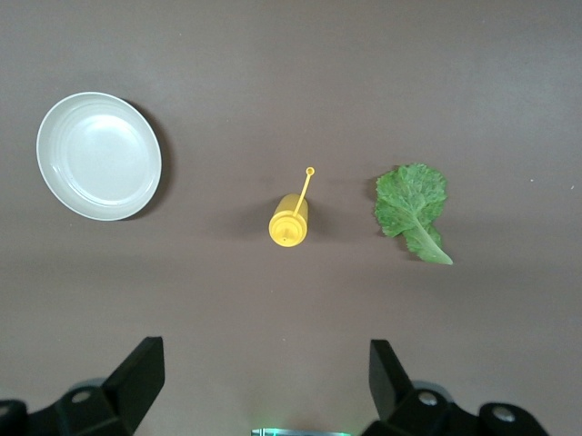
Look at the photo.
> In the horizontal range covered by the yellow squeeze bottle at <287, 226> and the green lettuce leaf, is the yellow squeeze bottle at <287, 226> at the right or left end?
left
> Would a sideways shift to the camera's left take the gripper away from or toward the green lettuce leaf?
away from
